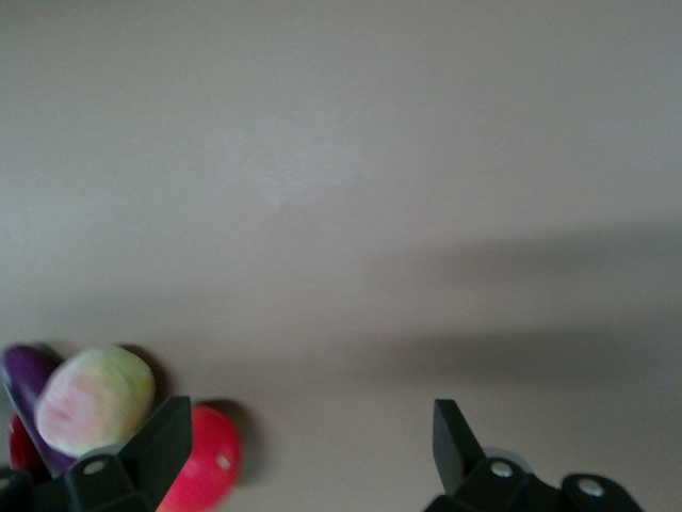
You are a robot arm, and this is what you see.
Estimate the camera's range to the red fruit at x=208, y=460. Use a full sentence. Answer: The estimated depth of the red fruit at x=208, y=460 from the camera is 0.282m.
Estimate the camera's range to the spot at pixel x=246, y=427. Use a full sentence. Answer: The estimated depth of the spot at pixel x=246, y=427 from the camera is 0.334m.
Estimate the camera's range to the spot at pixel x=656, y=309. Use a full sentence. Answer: The estimated depth of the spot at pixel x=656, y=309 from the camera is 0.258m.
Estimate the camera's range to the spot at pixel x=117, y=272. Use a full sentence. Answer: The estimated depth of the spot at pixel x=117, y=272 from the camera is 0.342m.
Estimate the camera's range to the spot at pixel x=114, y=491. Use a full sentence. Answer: The estimated depth of the spot at pixel x=114, y=491 from the camera is 0.097m.
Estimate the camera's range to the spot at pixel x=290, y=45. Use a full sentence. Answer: The estimated depth of the spot at pixel x=290, y=45 from the camera is 0.288m.
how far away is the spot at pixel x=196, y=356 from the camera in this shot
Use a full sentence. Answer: The spot at pixel x=196, y=356 lies at roughly 0.336m from the camera.
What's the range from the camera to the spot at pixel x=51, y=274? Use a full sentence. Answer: In this image, the depth of the spot at pixel x=51, y=274 is roughly 0.357m.
